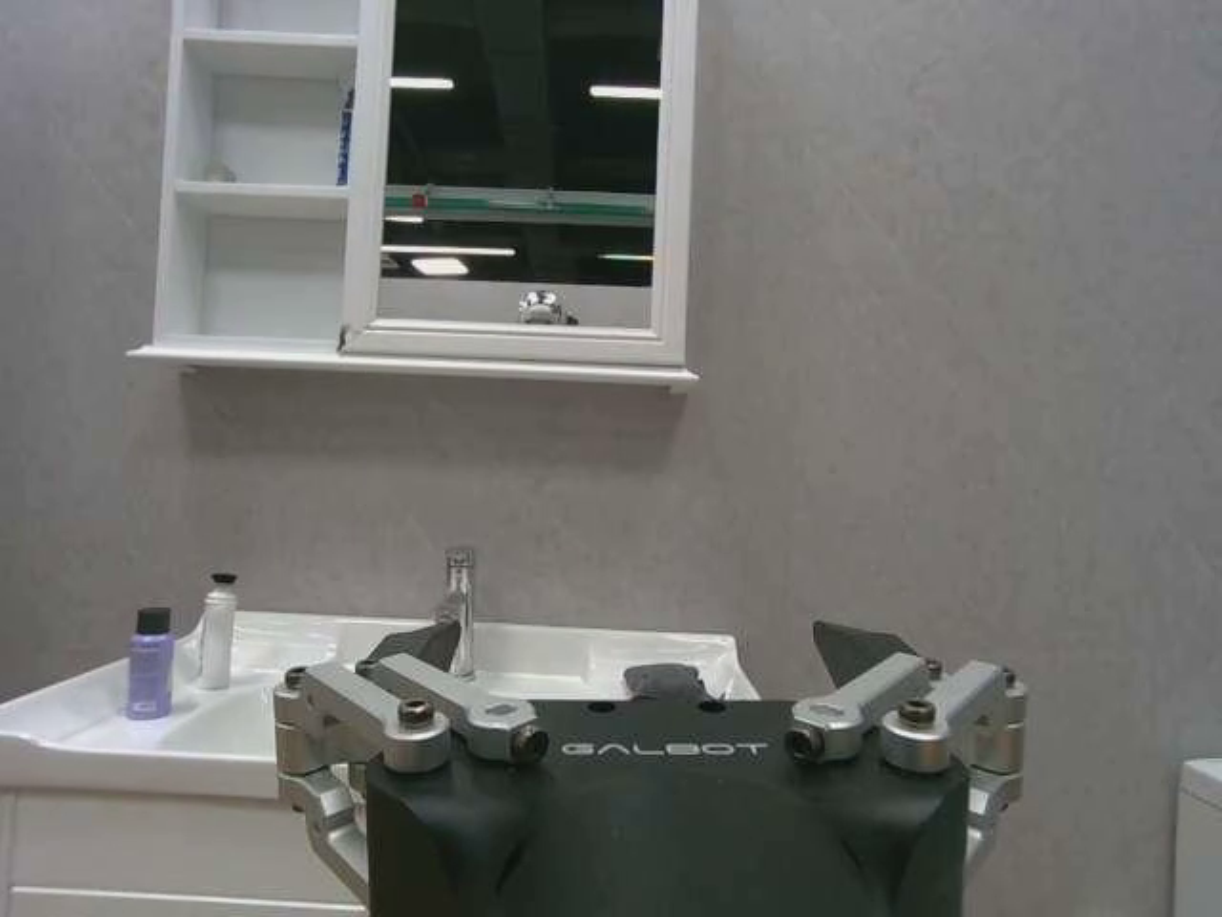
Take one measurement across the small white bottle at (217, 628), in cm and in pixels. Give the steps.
Actual size ≈ 14.2 cm
Endpoints: (213, 689), (222, 573)
Apparent size = sqrt((222 - 213)^2 + (689 - 573)^2) = 116 px
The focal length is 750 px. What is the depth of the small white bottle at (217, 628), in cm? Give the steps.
Distance = focal length * actual size / apparent size = 750 * 14.2 / 116 = 91.8 cm
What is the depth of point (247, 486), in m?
1.089
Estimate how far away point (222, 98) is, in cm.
108.7
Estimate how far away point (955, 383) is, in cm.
106.6
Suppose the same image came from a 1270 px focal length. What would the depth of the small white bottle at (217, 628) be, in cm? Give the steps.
Distance = focal length * actual size / apparent size = 1270 * 14.2 / 116 = 155.5 cm
